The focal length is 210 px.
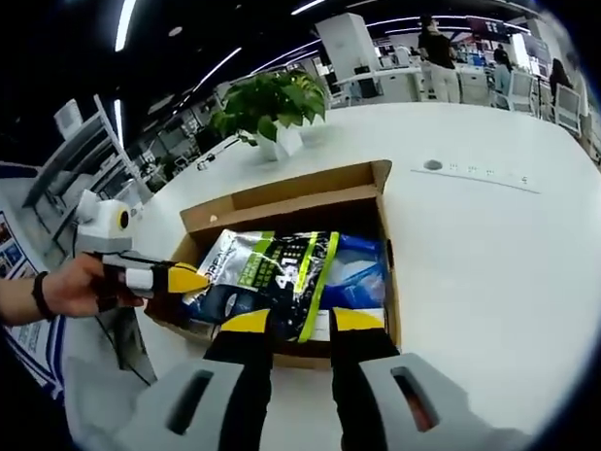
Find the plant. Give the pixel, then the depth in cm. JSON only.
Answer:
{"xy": [275, 113], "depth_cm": 49.3}

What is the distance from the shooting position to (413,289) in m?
0.196

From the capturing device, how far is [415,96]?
2202 millimetres

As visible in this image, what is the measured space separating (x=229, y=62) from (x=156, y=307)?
21.418ft

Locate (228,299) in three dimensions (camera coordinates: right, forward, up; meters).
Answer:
(-0.072, 0.188, -0.075)

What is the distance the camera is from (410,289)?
197mm

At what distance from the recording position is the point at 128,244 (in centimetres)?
20.2

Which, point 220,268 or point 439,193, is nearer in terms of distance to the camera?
point 220,268

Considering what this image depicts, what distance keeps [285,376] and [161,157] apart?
577.4cm

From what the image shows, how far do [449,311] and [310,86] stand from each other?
0.635 meters

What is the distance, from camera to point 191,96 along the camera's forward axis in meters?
4.451

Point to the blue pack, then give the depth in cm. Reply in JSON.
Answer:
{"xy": [362, 273], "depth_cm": 17.4}

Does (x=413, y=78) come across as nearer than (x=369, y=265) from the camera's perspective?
No

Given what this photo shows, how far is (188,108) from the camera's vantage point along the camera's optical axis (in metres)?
4.566

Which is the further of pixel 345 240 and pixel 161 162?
pixel 161 162

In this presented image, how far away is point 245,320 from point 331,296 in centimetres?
9.3

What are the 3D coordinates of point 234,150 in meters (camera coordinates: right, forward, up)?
(-0.367, 1.041, 0.417)

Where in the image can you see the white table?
[493, 244]

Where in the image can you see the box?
(280,200)

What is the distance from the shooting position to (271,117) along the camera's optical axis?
49.6cm

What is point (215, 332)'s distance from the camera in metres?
0.208

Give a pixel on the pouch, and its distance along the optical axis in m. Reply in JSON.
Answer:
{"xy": [270, 268], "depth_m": 0.197}
